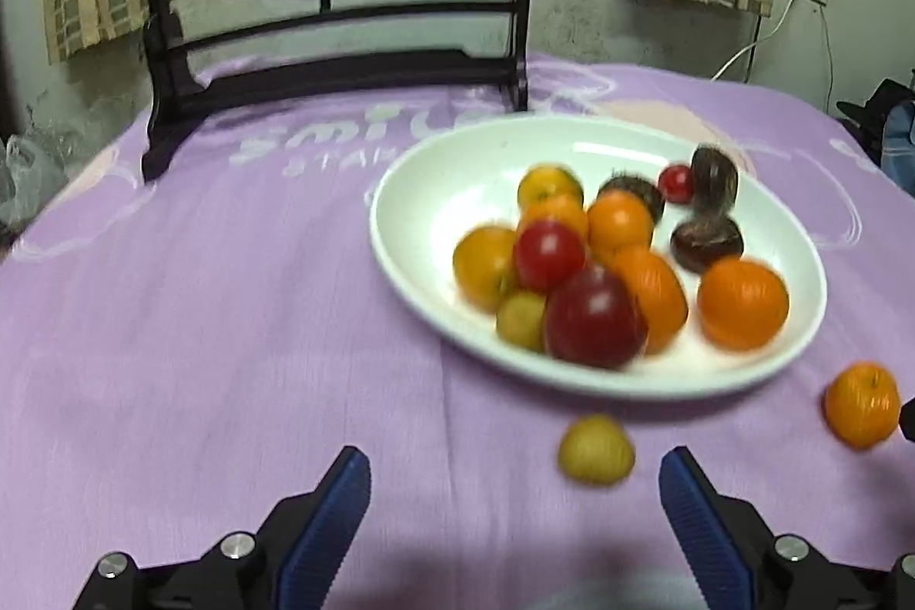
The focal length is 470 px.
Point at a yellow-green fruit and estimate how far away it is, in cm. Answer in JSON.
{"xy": [596, 451], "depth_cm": 15.9}
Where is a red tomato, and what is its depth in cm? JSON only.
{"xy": [549, 249], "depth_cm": 17.8}
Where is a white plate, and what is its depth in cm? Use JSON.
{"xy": [455, 184], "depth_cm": 29.0}
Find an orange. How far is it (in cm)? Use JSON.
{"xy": [742, 295], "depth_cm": 19.2}
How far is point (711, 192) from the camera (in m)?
0.276
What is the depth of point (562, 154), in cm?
32.6
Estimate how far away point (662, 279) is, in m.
0.187
